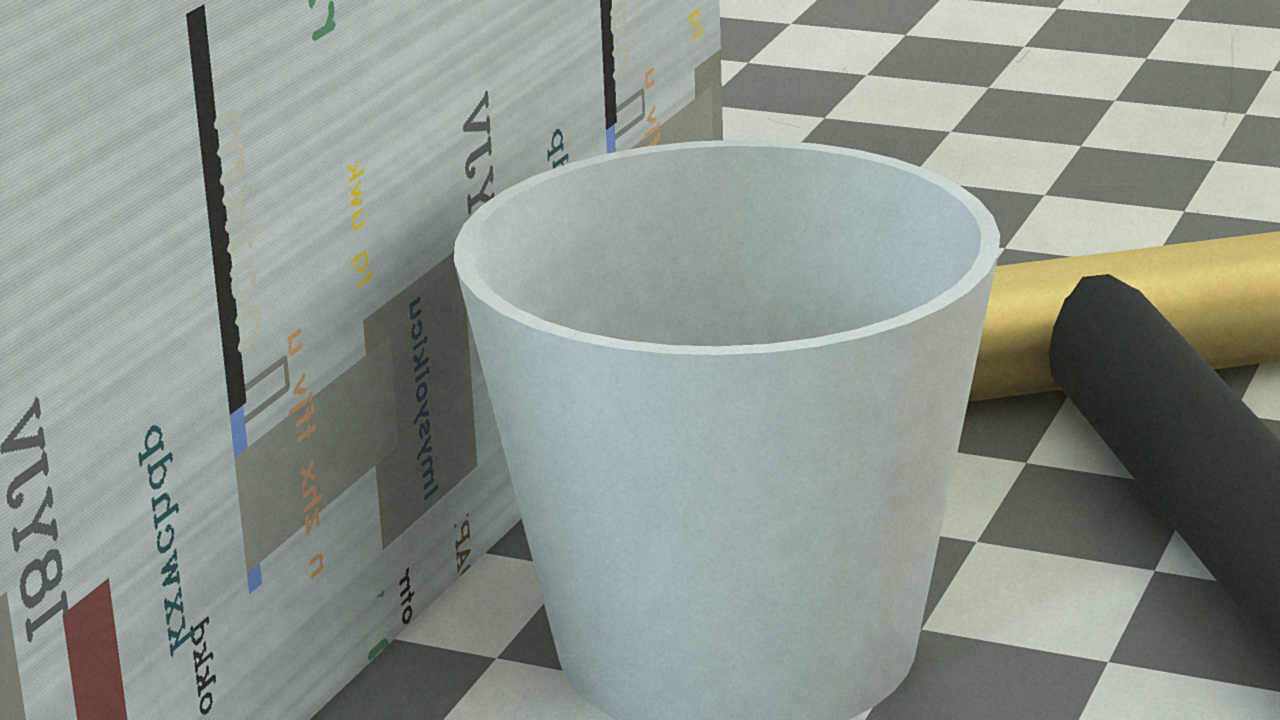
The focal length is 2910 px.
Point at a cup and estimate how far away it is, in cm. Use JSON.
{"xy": [739, 458], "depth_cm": 44.7}
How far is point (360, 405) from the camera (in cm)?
48.9
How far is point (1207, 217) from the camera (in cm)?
67.3
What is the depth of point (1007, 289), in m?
0.579
